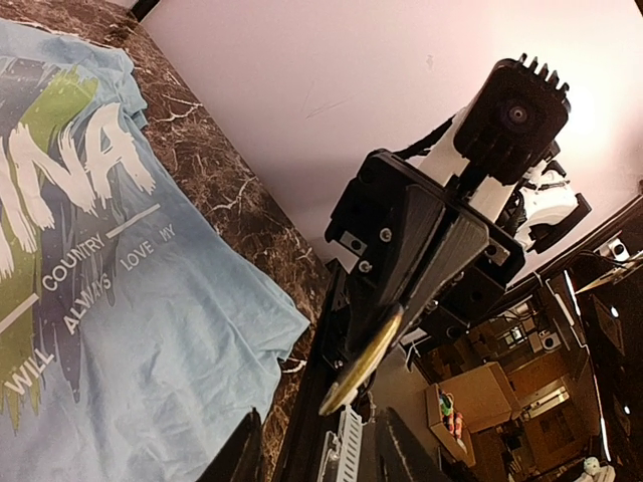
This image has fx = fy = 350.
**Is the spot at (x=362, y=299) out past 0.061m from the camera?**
yes

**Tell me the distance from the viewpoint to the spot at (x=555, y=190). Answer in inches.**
about 14.4in

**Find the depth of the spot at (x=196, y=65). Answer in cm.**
about 63.9cm

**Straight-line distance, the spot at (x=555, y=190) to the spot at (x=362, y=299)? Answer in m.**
about 0.376m

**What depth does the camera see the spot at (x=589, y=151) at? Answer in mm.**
about 545mm

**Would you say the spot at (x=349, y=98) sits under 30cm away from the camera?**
no

